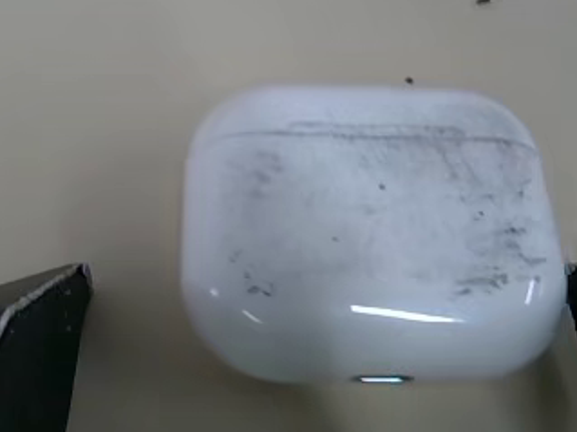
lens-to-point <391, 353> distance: 0.086 meters
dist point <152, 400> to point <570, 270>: 0.059 meters
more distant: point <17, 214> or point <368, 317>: point <17, 214>
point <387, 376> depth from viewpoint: 0.088 meters
